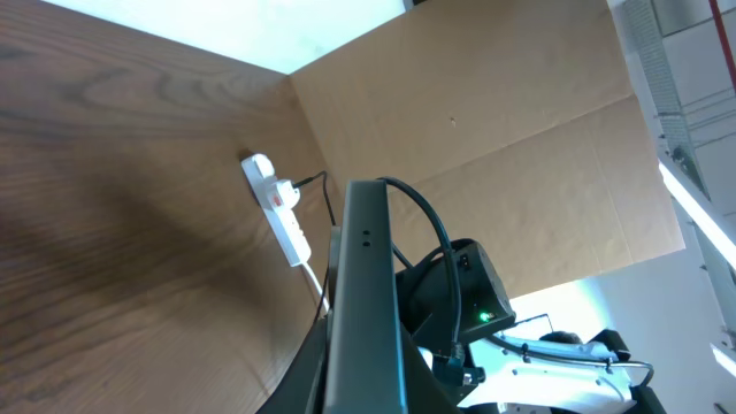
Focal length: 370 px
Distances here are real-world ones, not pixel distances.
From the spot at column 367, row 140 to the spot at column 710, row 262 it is 3644 mm.
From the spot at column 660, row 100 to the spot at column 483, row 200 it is 3060 mm.
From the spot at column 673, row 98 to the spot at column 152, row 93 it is 3676 mm.
